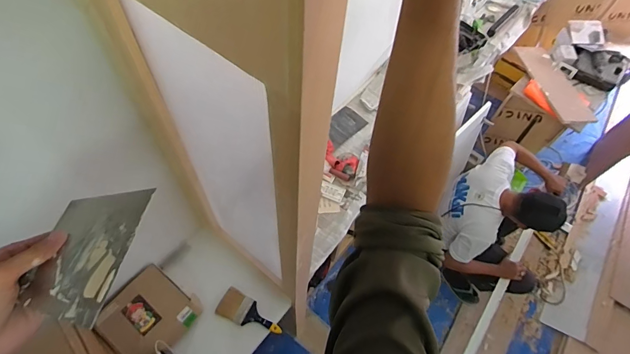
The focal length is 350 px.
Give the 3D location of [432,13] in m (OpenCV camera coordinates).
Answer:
(0.082, -0.115, 0.248)

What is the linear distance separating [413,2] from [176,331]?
136.6cm

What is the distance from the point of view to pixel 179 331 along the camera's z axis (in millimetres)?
1289

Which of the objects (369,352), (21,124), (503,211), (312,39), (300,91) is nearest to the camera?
(369,352)

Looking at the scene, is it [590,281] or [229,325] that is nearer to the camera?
[229,325]

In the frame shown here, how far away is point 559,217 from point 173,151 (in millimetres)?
1590

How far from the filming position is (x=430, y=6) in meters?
0.246

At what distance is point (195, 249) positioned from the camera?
1440 mm

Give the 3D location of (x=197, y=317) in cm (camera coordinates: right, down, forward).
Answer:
(-43.2, 51.4, 129.7)

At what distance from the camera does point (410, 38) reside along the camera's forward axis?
0.883 feet

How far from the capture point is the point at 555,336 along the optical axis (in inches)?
88.79

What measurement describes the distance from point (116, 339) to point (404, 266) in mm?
1304

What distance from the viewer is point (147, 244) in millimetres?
1343

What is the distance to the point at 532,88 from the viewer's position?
234.9 cm

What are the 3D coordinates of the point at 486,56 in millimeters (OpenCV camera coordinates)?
(1013, -712, 2087)

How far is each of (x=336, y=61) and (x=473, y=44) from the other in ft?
6.709

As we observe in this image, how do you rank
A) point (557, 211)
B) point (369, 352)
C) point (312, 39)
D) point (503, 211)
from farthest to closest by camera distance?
point (503, 211) > point (557, 211) > point (312, 39) > point (369, 352)

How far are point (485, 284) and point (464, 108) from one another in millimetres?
1066

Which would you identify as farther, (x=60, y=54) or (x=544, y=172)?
(x=544, y=172)

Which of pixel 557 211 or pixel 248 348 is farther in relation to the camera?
pixel 557 211

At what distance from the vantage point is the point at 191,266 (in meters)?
1.430

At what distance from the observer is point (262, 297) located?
1376 mm

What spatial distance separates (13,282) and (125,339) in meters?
1.090
